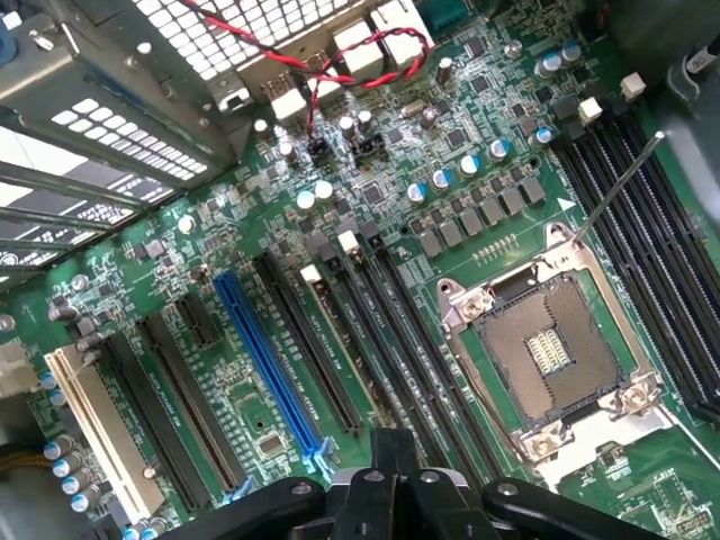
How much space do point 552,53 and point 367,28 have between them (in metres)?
0.089

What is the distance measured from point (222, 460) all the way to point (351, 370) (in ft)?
0.243

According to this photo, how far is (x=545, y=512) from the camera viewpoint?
83mm

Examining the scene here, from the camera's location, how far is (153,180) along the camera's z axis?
179 millimetres

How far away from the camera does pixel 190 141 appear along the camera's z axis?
164mm

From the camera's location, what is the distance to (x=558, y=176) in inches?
7.95

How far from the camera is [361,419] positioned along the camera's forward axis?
207 millimetres

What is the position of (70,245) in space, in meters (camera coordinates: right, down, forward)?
(-0.133, -0.014, 0.202)

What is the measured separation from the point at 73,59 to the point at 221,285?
0.370ft

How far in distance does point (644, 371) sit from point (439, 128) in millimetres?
146

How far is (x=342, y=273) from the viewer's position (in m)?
0.200

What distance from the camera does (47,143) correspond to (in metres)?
0.121

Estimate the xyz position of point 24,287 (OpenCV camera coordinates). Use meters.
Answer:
(-0.162, 0.006, 0.211)

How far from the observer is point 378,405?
0.206 m

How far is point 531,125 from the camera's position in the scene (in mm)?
199

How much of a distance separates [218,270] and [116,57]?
10.7 cm

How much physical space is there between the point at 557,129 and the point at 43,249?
234mm

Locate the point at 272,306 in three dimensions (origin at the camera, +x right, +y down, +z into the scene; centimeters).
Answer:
(-4.0, 1.5, 20.8)
